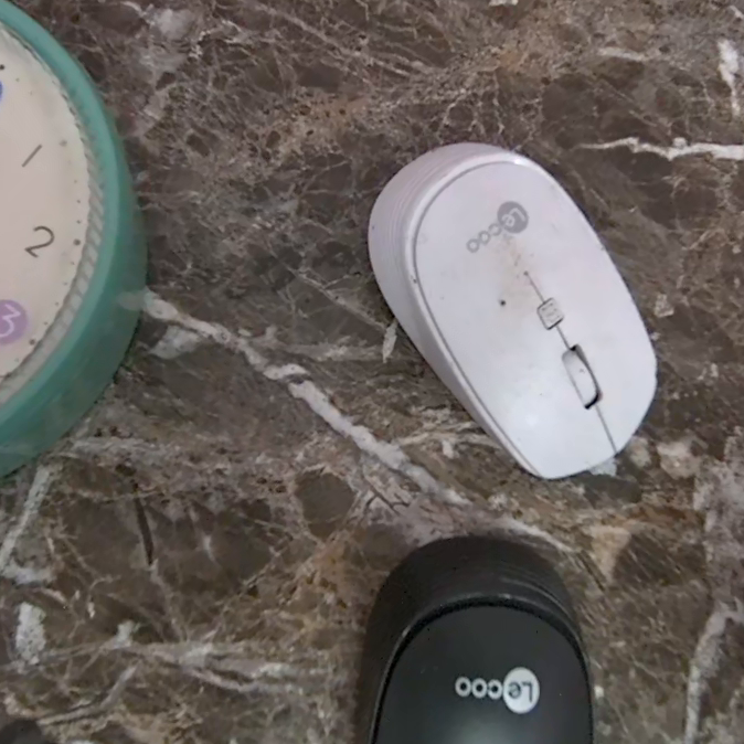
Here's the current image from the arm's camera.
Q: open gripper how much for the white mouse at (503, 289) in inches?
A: Approximately 2.3 in.
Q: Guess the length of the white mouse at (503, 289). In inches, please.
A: Approximately 3.8 in.
